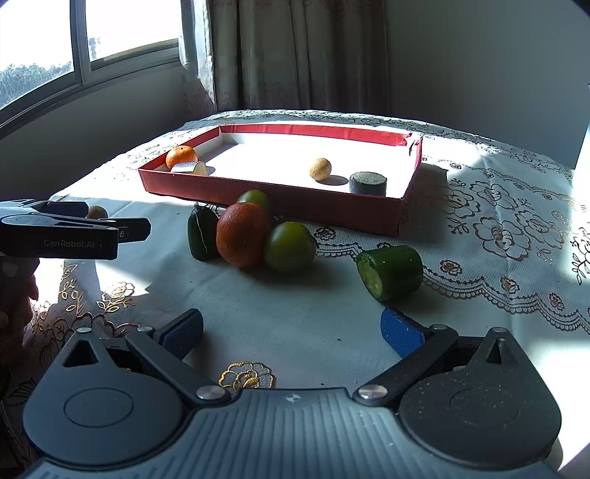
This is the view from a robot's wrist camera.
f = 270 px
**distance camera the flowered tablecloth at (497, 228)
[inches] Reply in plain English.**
The flowered tablecloth at (497, 228) sits about 8 inches away.

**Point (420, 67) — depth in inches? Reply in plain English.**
It's 37 inches away.

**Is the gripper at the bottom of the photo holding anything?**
No, its jaws are open and empty.

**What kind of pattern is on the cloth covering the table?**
Flowers and scalloped borders

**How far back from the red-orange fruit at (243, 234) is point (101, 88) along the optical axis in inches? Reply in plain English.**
Approximately 18 inches.

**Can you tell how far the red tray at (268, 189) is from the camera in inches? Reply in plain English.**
Maybe 9 inches.

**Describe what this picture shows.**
An open gripper faces a cloth-covered table with fruit and cut green vegetable pieces in and around a shallow red tray, with another gripper at the left and a window and curtain behind.

